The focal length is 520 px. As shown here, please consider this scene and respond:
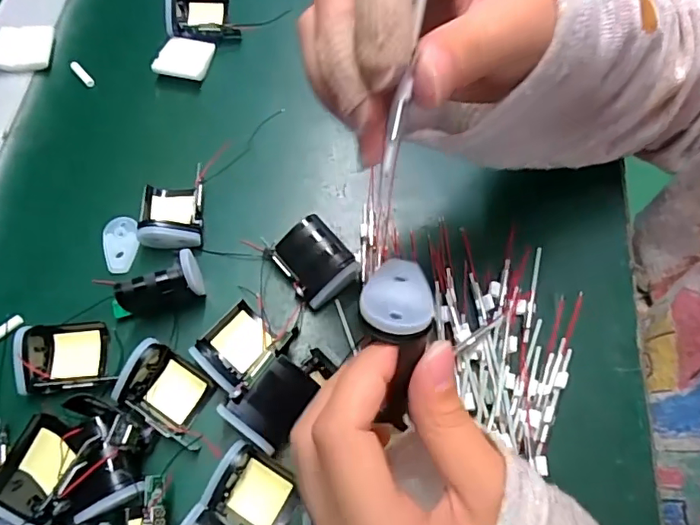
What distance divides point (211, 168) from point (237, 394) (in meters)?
0.14

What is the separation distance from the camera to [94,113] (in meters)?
0.35

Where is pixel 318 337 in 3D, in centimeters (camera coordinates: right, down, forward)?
(-1.8, 4.2, 29.0)

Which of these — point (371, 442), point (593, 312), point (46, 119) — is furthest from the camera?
point (46, 119)

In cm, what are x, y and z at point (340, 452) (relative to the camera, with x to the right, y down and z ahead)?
(-0.3, 5.1, 13.9)

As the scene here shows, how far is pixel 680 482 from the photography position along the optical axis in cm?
26.5

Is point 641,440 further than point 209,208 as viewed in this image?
No

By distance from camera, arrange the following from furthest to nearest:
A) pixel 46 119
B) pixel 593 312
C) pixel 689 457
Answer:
pixel 46 119, pixel 593 312, pixel 689 457

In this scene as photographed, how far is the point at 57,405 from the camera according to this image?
0.891ft

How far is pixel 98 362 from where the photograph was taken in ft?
0.91

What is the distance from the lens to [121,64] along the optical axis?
36.2 centimetres

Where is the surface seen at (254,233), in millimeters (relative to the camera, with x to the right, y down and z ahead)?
(-59, -18, 314)

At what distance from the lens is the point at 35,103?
34.0 centimetres

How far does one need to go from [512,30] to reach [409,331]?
93mm

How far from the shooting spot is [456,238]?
0.31m

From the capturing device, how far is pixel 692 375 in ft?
0.88

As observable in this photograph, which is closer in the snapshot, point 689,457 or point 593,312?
point 689,457

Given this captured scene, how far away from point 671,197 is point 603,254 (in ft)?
0.19

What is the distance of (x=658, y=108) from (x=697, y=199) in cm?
7.3

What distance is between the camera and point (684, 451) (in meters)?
0.27

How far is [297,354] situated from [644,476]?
184 millimetres

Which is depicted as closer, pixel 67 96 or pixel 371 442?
pixel 371 442

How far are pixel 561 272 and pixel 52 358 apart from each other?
0.29 m
